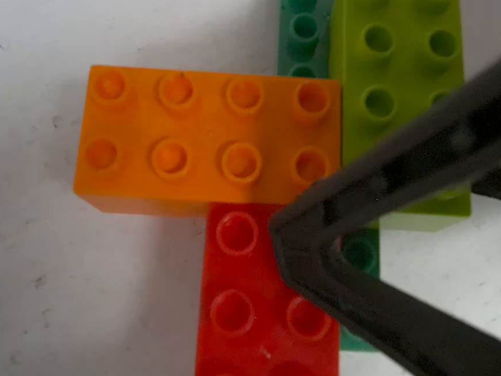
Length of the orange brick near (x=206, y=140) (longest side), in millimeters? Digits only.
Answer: 63
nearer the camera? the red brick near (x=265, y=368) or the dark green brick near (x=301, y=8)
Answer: red brick
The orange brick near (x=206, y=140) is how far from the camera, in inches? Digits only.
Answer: 3.8
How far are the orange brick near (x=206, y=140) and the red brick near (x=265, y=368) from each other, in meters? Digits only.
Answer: 0.052
